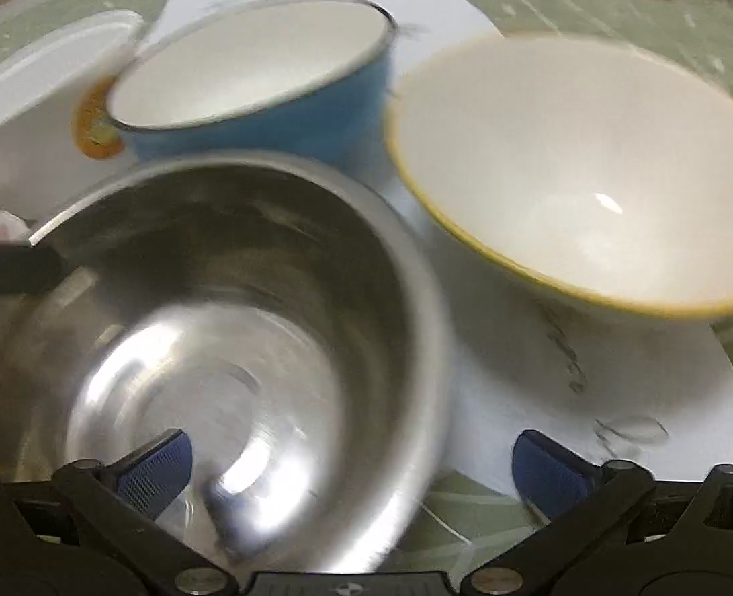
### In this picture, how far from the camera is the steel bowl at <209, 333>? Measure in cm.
17.8cm

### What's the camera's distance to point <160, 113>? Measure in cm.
23.1cm

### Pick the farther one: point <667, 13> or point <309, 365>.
point <667, 13>

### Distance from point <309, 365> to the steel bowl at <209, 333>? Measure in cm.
4.2cm

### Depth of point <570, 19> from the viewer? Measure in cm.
34.3cm

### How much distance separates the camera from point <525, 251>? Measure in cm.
18.8cm

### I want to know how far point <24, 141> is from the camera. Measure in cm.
20.0cm

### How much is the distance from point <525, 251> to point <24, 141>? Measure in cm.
23.9cm

